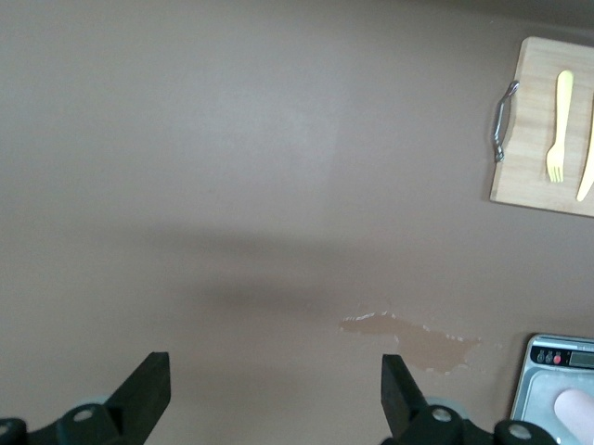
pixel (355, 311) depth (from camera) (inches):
22
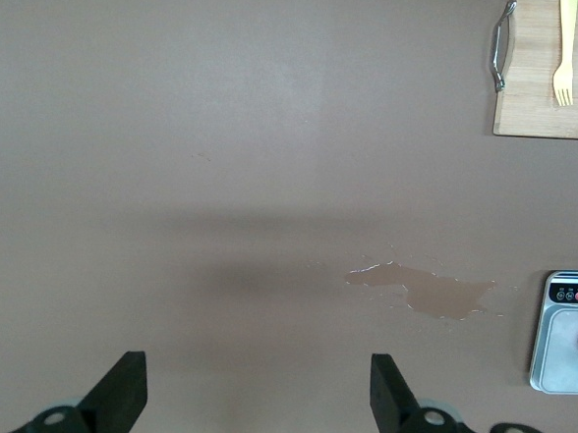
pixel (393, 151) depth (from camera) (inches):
22
